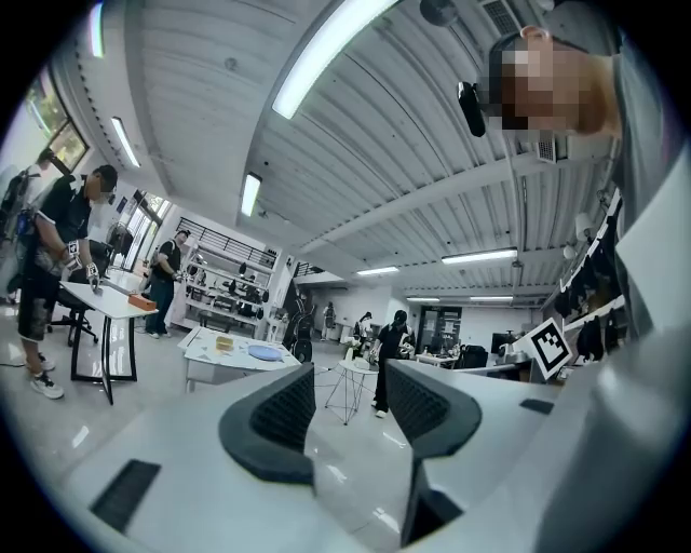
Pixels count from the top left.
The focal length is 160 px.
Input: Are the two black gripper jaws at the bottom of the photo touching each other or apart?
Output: Apart, with a gap between them
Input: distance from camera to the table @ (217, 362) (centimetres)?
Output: 66cm
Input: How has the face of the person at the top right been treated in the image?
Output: The face has been pixelated so its features can't be made out.
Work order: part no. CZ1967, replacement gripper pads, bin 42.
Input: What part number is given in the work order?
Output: The part number in the work order is CZ1967.
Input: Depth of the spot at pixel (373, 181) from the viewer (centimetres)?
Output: 192cm
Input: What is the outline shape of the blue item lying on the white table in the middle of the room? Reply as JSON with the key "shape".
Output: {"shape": "oval"}
